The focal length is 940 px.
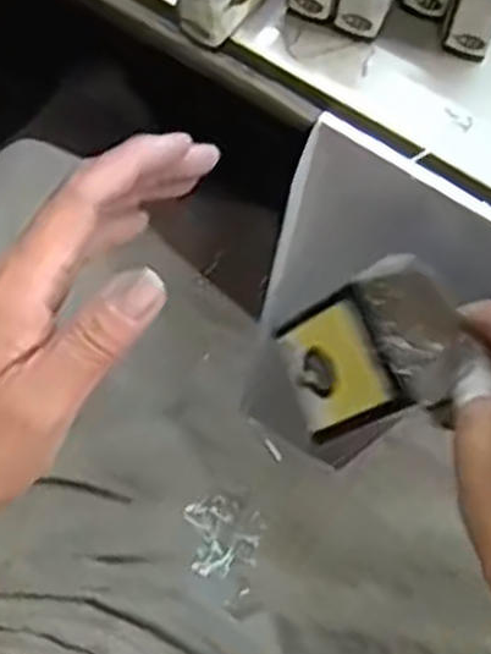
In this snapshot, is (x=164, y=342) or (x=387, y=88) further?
(x=164, y=342)

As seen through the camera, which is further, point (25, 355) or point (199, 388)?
point (199, 388)

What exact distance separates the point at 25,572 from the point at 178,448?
0.110m

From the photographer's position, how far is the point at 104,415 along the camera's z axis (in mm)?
516

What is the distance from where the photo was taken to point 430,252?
1.359 ft

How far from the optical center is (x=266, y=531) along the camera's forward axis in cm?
56.3

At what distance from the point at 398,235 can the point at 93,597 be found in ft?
0.729

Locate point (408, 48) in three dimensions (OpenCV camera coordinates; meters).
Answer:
(0.068, -0.116, 0.383)

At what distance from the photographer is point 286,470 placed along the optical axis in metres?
0.562

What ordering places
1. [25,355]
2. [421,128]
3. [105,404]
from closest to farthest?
[25,355] < [421,128] < [105,404]

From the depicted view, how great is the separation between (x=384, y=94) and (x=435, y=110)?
0.87 inches

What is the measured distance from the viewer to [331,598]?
0.527 m

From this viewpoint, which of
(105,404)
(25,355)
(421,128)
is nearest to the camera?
(25,355)

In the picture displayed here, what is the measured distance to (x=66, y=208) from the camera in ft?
1.002

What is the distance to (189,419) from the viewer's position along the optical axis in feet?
1.789

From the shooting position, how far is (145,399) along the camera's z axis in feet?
1.734

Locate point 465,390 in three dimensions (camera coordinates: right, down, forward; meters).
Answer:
(0.080, 0.023, 0.342)

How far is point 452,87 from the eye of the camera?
0.380m

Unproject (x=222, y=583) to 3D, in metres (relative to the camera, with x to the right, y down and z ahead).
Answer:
(-0.013, 0.145, 0.547)

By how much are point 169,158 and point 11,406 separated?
9.8cm

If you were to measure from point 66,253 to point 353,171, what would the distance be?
0.546 feet

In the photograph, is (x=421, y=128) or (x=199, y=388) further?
(x=199, y=388)

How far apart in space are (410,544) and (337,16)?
286 millimetres
